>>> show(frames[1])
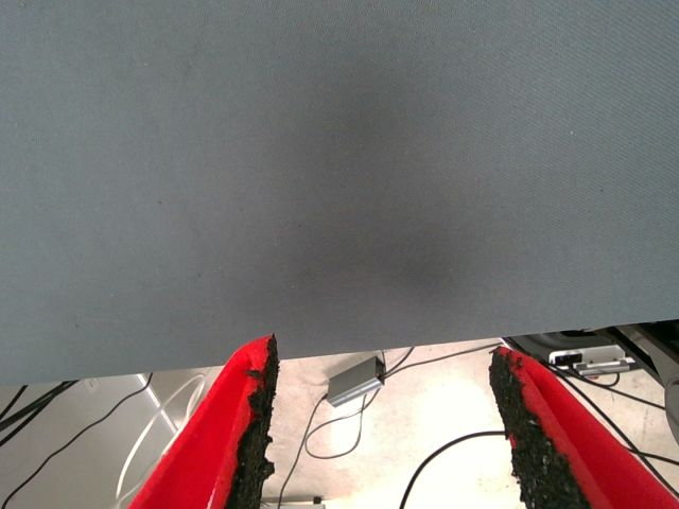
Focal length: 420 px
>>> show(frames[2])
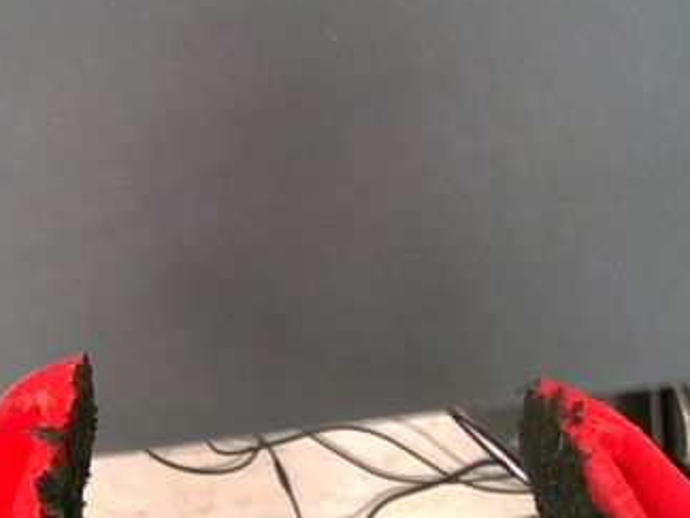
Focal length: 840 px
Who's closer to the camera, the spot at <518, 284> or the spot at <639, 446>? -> The spot at <639, 446> is the nearer one.
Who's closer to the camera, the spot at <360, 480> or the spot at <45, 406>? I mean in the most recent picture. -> It looks like the spot at <45, 406> is nearer.
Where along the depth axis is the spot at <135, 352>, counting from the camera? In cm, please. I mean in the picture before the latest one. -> The depth is 24.6 centimetres.
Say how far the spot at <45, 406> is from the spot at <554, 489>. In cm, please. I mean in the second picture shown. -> Best guess: 5.4 centimetres.
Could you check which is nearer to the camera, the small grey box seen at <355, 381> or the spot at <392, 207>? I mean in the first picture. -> The spot at <392, 207> is closest.
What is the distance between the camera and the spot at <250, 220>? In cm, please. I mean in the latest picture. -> Roughly 19.4 centimetres.
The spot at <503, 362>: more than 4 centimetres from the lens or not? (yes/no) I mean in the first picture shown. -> Yes.
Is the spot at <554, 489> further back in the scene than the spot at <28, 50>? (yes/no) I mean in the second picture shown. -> No.
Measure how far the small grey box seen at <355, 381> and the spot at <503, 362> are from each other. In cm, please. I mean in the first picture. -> My estimate is 146.5 centimetres.
